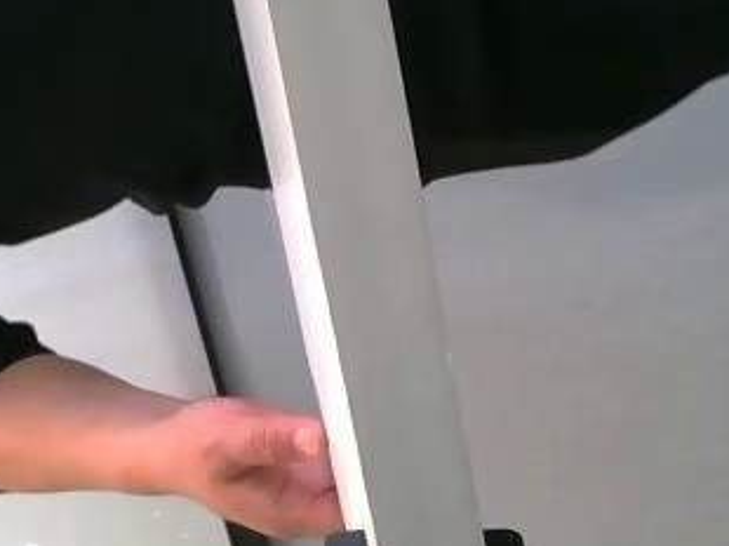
Taking depth into account, what's the distance between the spot at x=680, y=20 and the spot at x=598, y=443, in metres?
My estimate is 1.04 m.
Along the viewing direction, how far away is the spot at x=669, y=220, in metres?
Roughly 1.46 m.
What's the camera depth reading for the spot at x=598, y=443, in metres?
Approximately 1.49 m.
